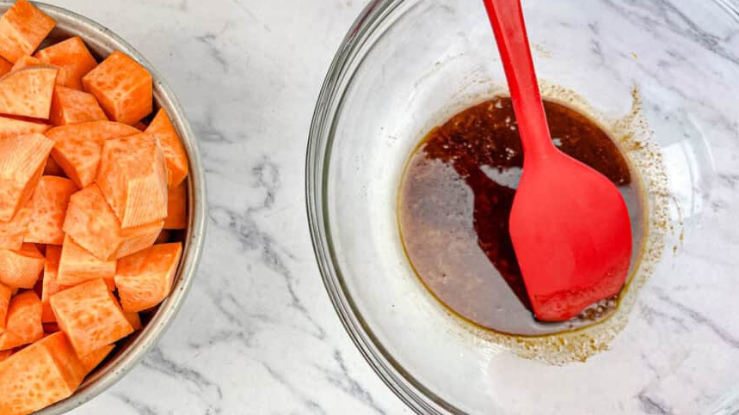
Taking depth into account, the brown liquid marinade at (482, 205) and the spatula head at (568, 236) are 4.2 cm apart.
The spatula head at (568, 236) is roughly 5.2 cm across.
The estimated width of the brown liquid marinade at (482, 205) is 10.8 cm.
